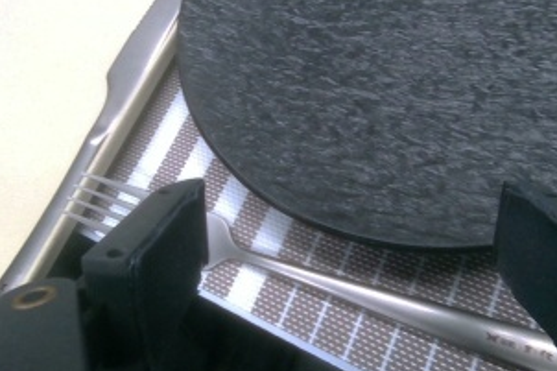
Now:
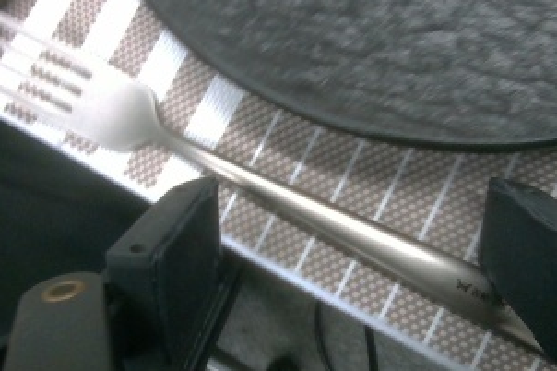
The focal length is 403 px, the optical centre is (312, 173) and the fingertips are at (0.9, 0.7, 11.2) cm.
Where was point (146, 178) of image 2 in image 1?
[224, 287]
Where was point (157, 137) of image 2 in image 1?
[234, 255]
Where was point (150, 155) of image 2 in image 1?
[226, 270]
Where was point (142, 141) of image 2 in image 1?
[220, 259]
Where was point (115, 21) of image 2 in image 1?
[194, 172]
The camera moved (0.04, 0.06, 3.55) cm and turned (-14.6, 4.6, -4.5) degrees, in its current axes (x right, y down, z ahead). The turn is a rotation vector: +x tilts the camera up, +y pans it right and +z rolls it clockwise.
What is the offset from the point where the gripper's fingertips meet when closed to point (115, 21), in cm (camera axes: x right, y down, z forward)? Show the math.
Same point in image 1: (194, 172)
Lens distortion: small
Corrected for the turn = (194, 172) rotated by (14.6, -4.6, 4.5) degrees = (157, 54)
Disparity in x = 157 - 115 = 42 px
Pixels from centre = 157 - 312 = -155 px
Depth = (focal length * move right - pixels from centre * move ahead) / disparity = (403 * 0.04 - (-155) * 3.55) / 42 = (16.12 - (-550.25)) / 42 = 566.37 / 42 = 13.5 cm
Right of the camera = (x - centre x) * depth / focal length = (115 - 312) * 13.5 / 403 = -6.6 cm
Down from the camera = (y - centre y) * depth / focal length = (21 - 173) * 13.5 / 403 = -5.1 cm
From the fingertips = (right, down, depth) - fingertips = (-6.6, -5.1, 13.5) - (0.9, 0.7, 11.2) = (-7.5, -5.8, 2.3) cm
Is that point where the fingertips would close? no
